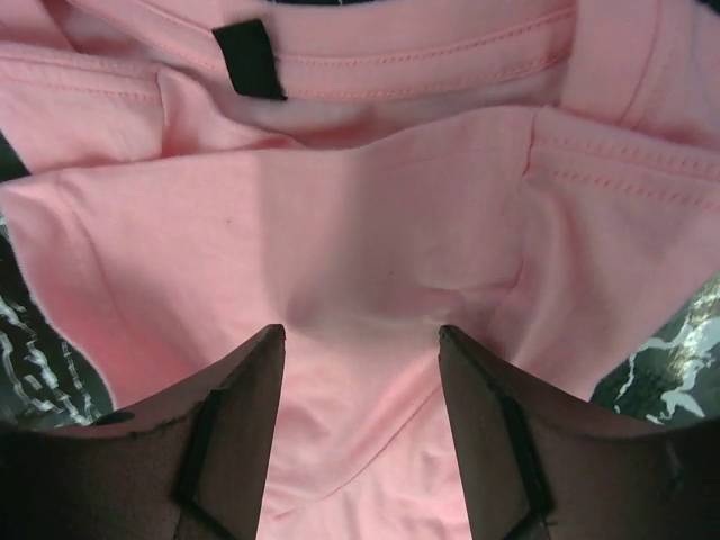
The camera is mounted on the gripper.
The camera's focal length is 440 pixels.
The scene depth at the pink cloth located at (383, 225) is 14.2 cm.
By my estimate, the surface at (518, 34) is 11.5 cm from the camera.
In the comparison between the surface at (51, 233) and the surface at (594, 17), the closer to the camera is the surface at (594, 17).
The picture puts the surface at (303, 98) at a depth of 13.8 cm.
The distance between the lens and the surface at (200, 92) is 14.5 cm.
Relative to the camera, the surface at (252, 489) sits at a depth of 10.7 cm.
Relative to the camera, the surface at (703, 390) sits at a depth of 13.2 cm.
